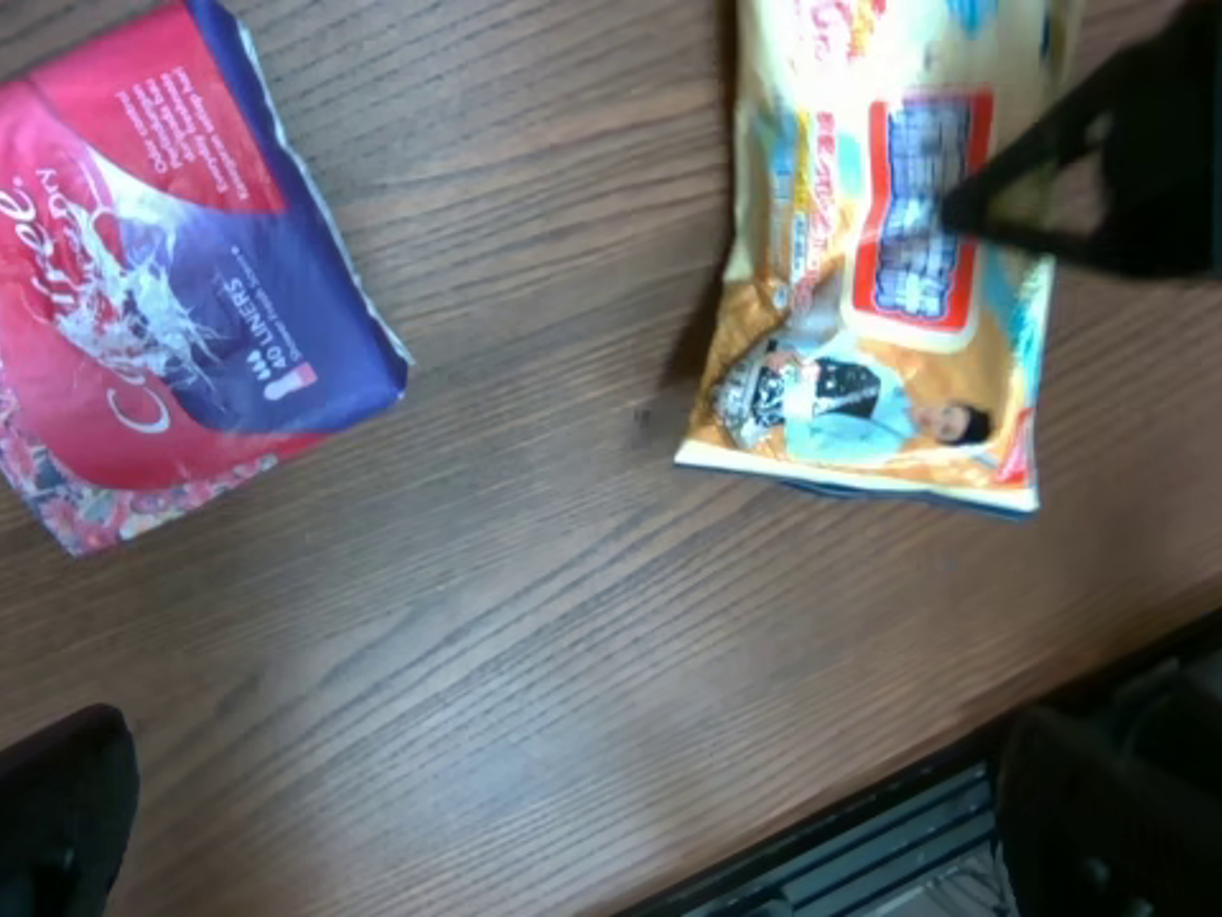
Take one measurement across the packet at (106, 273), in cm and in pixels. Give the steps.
True size ≈ 12.5 cm
Endpoints: (11, 83), (216, 493)
Size in the image = √((216 − 11)² + (493 − 83)²) = 458 px
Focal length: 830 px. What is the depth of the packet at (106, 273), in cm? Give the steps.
Depth = focal length × true size ÷ size in the image = 830 × 12.5 ÷ 458 = 22.7 cm
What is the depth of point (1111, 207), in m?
0.23
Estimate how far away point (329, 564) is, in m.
0.33
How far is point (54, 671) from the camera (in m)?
0.32
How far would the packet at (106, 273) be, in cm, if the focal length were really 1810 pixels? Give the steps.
Depth = focal length × true size ÷ size in the image = 1810 × 12.5 ÷ 458 = 49.4 cm
